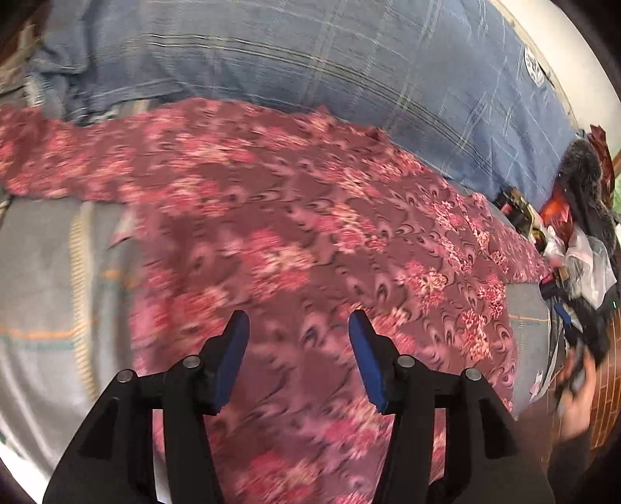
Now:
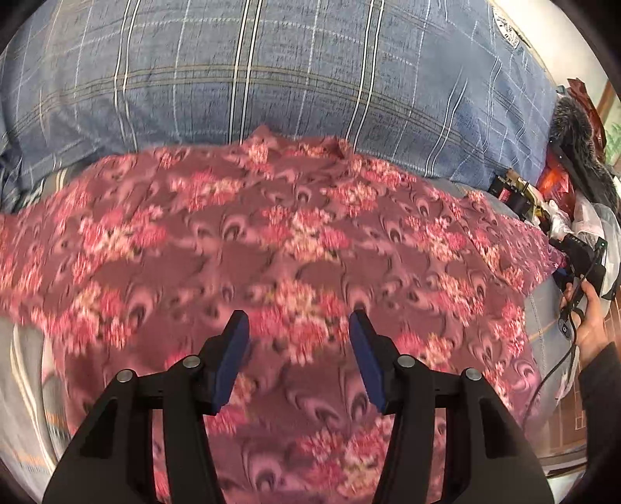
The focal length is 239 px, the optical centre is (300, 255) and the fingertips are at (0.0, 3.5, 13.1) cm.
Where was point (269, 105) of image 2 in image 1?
[333, 92]
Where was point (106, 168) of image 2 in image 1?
[196, 105]
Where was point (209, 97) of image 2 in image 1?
[288, 74]
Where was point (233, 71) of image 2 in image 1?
[312, 60]
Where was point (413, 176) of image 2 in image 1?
[431, 169]
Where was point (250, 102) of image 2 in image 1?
[319, 86]
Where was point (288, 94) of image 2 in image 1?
[348, 87]
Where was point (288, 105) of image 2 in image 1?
[346, 95]
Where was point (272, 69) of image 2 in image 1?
[341, 66]
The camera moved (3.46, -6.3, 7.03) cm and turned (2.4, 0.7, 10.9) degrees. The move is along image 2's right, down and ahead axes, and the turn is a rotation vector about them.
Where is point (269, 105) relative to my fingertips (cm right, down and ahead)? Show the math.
Match in image 1: (333, 92)
Lens distortion: too large to triangulate
Depth ≈ 24.6 cm
Right of the camera ≈ -3.7 cm
Down from the camera ≈ -18.1 cm
Offset = (right, down, depth) − fingertips = (-3.7, -18.1, 24.6) − (0.0, 3.5, 13.1) = (-3.7, -21.6, 11.5) cm
Would the fingertips close on that exact spot? no
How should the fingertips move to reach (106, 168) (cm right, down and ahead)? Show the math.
Match in image 1: (196, 105)
Lens distortion: too large to triangulate
Depth ≈ 17.5 cm
Right of the camera ≈ -20.1 cm
Down from the camera ≈ -9.0 cm
Offset = (right, down, depth) − fingertips = (-20.1, -9.0, 17.5) − (0.0, 3.5, 13.1) = (-20.1, -12.5, 4.4) cm
Would the fingertips close on that exact spot? no
